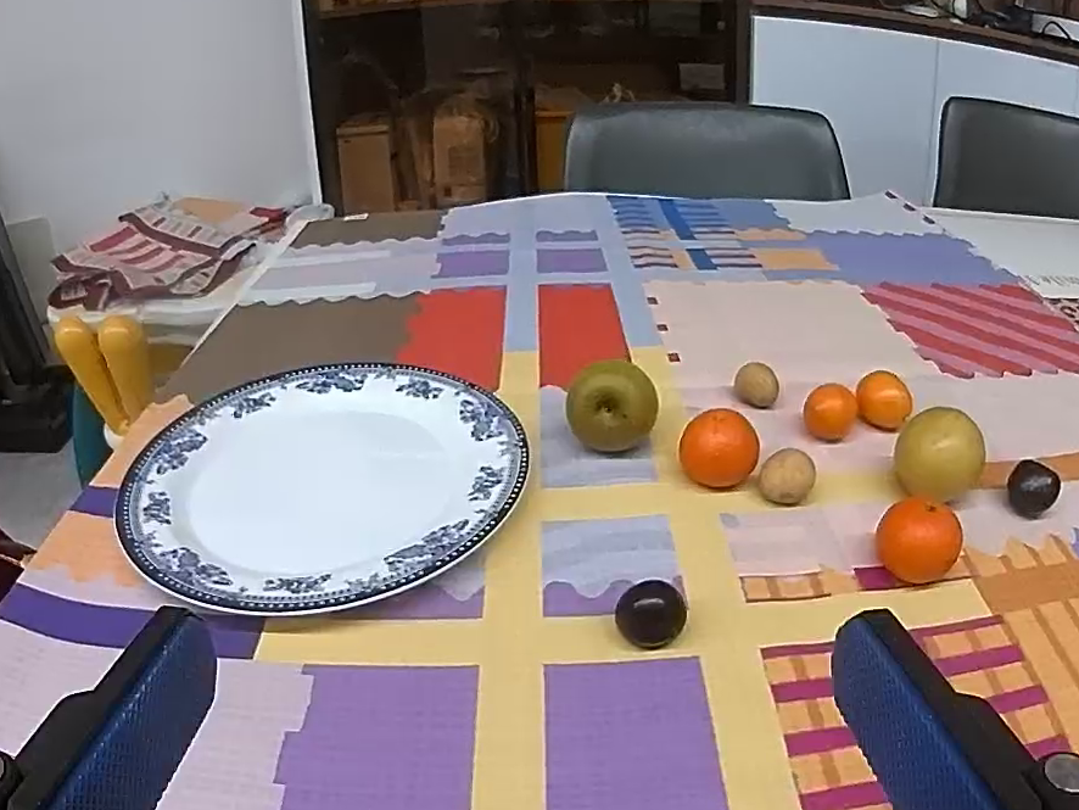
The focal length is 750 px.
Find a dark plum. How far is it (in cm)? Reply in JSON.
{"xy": [649, 613], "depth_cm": 27.5}
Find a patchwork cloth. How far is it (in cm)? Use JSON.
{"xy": [485, 793], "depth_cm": 22.8}
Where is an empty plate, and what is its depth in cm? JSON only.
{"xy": [326, 482], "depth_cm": 38.0}
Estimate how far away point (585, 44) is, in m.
1.432
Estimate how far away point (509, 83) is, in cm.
144.3
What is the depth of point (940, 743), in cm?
7.2
